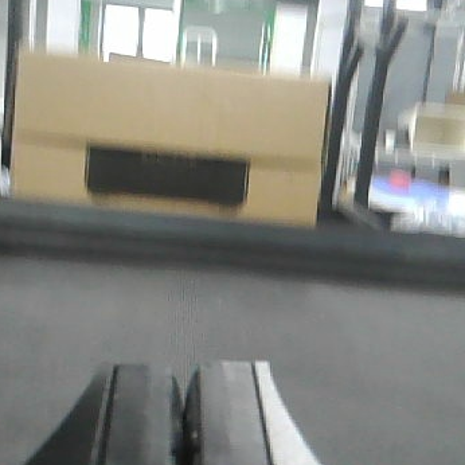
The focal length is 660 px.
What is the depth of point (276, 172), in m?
0.97
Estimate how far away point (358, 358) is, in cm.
68.0
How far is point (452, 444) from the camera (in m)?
0.52
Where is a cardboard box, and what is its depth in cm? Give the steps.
Location: (122, 133)
Endpoints: (161, 212), (175, 67)
Apparent size = √((175 - 161)² + (212 - 67)²) = 146 px
Actual size ≈ 21.0 cm
Depth = focal length × actual size / apparent size = 660 × 21.0 / 146 = 94.9 cm
